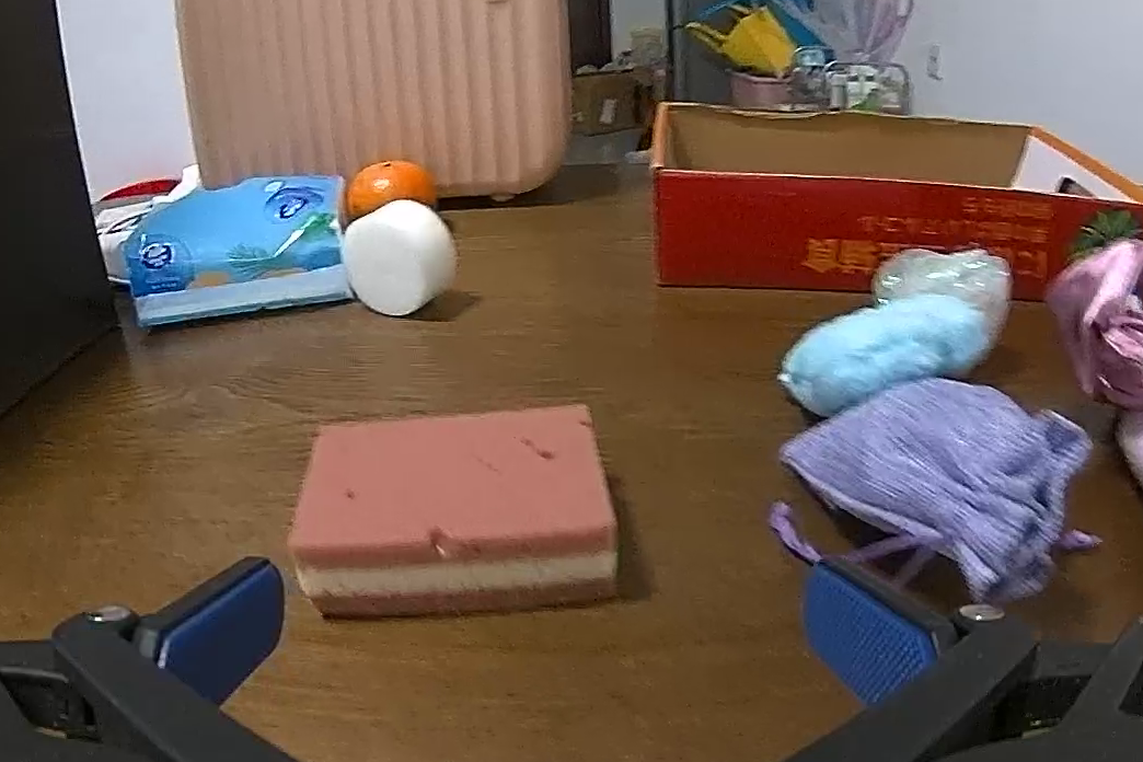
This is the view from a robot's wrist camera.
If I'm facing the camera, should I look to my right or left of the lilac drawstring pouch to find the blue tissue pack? right
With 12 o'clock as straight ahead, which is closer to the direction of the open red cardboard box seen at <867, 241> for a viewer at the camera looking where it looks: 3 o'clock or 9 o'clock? 3 o'clock
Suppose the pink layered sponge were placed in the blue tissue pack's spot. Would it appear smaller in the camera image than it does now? yes
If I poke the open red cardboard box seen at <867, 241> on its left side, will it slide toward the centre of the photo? no
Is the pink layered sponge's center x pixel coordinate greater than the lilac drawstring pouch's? no
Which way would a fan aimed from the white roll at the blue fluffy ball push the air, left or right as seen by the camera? right
